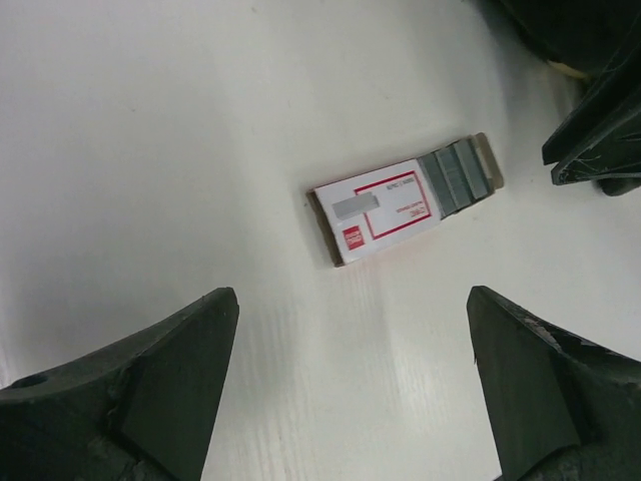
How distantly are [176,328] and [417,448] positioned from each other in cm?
16.1

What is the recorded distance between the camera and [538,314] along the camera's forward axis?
276mm

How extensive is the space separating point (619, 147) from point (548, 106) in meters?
0.114

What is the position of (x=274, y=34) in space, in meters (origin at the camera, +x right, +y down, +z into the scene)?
(-0.022, -0.102, 0.217)

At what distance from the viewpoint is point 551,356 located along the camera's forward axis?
0.084 metres

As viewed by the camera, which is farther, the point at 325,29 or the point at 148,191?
the point at 325,29

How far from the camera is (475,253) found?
25.8 cm

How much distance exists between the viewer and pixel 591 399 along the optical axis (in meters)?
0.069

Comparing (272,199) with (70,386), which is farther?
(272,199)

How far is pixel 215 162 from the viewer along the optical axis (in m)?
0.192

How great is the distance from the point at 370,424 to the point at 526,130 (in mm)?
231

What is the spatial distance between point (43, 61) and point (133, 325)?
0.338 feet

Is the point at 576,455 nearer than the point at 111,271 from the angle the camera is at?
Yes

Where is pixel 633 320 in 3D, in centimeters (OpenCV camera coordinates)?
(25.7, 6.5, 33.1)

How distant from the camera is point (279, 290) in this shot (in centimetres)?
19.6

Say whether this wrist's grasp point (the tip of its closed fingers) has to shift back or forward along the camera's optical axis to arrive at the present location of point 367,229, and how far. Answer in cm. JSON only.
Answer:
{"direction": "forward", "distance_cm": 6.1}

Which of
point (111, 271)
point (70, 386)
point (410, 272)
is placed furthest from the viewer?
point (410, 272)

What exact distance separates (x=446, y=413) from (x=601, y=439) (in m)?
0.173

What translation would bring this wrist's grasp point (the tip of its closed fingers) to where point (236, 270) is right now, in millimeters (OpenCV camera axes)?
(-46, -7, 40)

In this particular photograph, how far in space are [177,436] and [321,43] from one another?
19.8cm

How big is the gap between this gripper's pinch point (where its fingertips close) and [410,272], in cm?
9.1

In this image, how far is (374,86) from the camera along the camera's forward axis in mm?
241

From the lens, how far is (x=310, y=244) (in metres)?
0.207

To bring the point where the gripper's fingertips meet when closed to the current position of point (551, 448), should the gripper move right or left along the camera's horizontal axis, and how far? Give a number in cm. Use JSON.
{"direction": "right", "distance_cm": 3.6}

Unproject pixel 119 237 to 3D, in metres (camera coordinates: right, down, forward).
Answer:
(-0.075, -0.001, 0.170)

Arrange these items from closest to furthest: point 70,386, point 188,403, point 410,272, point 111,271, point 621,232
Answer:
1. point 70,386
2. point 188,403
3. point 111,271
4. point 410,272
5. point 621,232

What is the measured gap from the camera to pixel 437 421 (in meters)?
0.224
